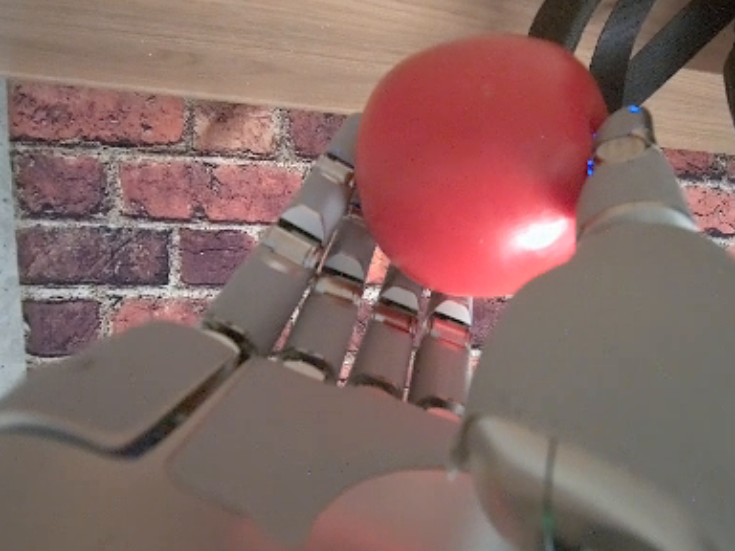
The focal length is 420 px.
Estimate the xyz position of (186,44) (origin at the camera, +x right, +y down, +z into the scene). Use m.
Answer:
(-0.144, -0.173, 0.369)

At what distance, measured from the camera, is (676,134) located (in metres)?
0.482

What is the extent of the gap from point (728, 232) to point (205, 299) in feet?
2.201

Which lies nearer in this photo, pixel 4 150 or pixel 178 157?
pixel 178 157

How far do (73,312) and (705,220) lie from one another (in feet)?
2.525

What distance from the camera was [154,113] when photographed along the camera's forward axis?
0.477 meters

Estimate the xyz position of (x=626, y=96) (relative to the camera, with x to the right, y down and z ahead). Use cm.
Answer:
(17.0, -10.8, 26.2)

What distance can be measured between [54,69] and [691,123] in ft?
2.132

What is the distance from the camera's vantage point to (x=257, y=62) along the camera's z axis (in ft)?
1.276

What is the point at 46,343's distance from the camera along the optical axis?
486 millimetres

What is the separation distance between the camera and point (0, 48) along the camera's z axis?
0.393 m

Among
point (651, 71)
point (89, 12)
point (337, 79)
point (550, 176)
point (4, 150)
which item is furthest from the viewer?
point (4, 150)

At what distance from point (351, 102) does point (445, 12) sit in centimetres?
17.1

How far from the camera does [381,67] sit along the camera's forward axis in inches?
15.09

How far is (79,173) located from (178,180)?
0.096m

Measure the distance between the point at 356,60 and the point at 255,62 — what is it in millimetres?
90

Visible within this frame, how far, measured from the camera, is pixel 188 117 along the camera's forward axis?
481 millimetres

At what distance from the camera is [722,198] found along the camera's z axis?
1.739 ft

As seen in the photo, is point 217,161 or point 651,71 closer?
point 651,71

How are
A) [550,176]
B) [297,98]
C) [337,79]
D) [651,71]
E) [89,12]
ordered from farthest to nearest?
[297,98]
[337,79]
[89,12]
[651,71]
[550,176]

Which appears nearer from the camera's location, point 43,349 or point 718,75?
point 718,75

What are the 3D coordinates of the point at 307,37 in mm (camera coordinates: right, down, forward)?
(-44, -172, 345)

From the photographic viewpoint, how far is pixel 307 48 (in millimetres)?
361
